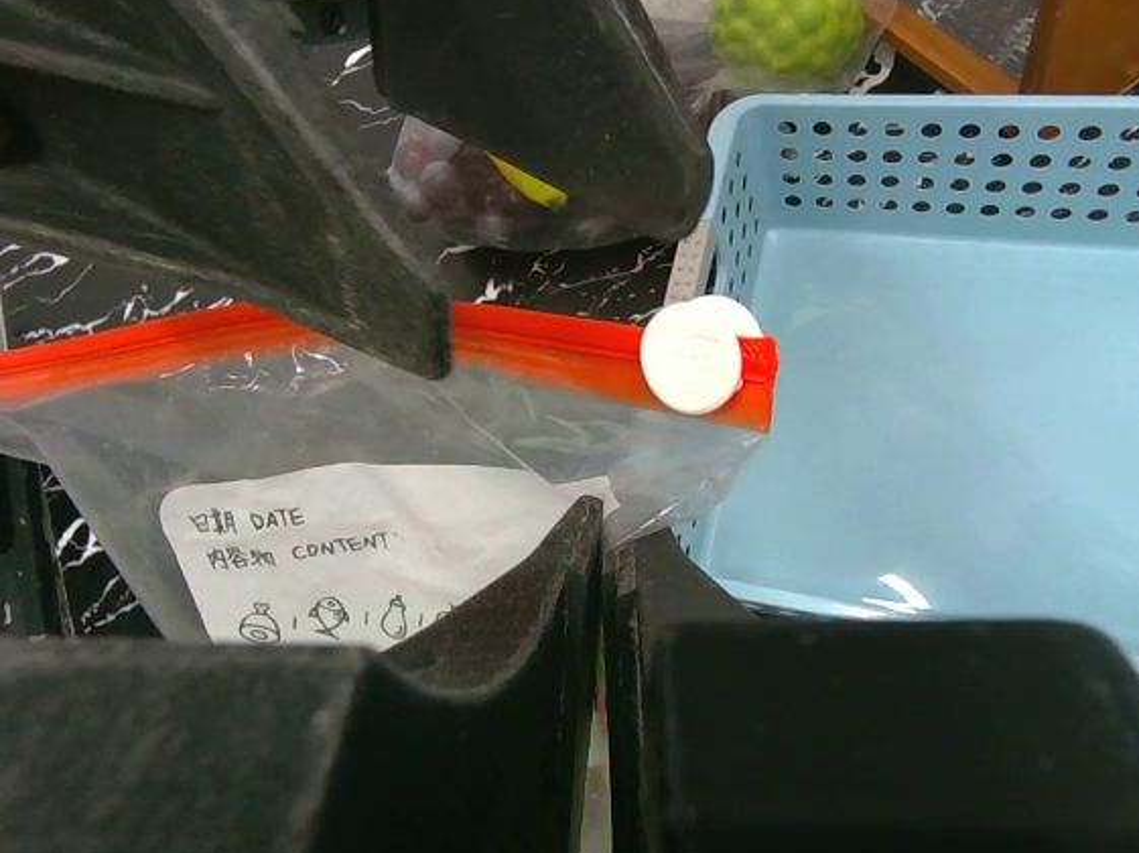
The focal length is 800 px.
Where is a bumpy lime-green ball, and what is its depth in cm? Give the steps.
Location: (786, 19)
Edge pixels: (711, 9), (861, 9)
Apparent span = 861 - 711 = 150 px
Actual span ~ 7.3 cm
Distance = focal length * actual span / apparent span = 800 * 7.3 / 150 = 38.9 cm
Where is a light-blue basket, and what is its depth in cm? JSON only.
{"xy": [1026, 299], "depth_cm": 36.1}
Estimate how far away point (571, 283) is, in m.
0.422
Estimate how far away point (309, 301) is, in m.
0.095
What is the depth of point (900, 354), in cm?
36.5
